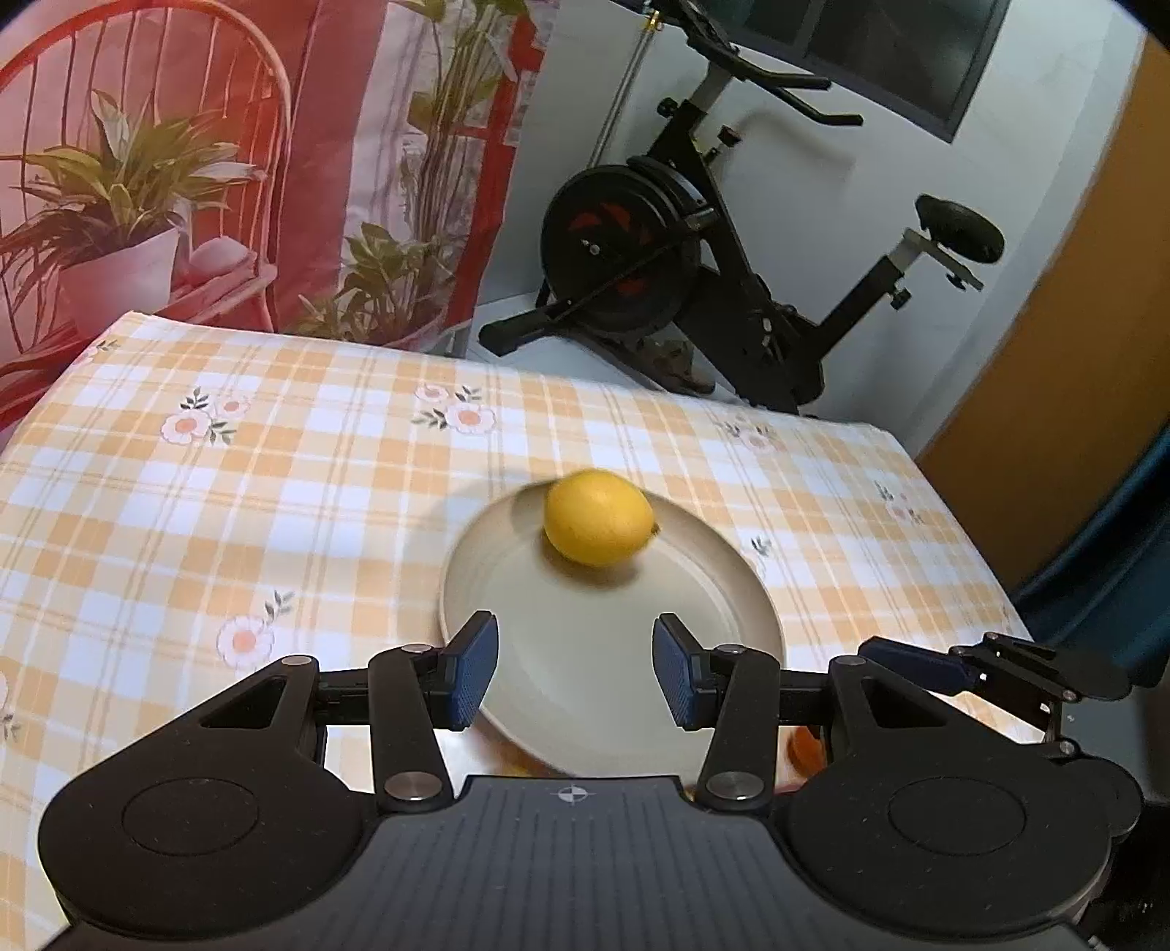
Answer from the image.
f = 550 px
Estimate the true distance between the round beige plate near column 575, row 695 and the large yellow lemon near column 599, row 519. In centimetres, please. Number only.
9.4
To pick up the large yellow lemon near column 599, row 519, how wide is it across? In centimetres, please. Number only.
5.9
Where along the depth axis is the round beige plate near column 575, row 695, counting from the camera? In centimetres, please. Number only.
26.8
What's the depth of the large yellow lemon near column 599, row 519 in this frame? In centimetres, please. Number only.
29.6
